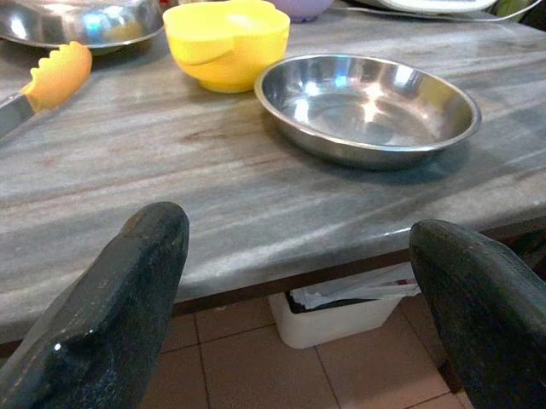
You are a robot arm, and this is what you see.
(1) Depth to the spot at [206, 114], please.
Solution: 274mm
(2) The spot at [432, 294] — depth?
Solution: 87mm
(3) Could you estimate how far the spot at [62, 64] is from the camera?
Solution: 261mm
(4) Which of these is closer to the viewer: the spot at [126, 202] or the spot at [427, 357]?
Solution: The spot at [126, 202]
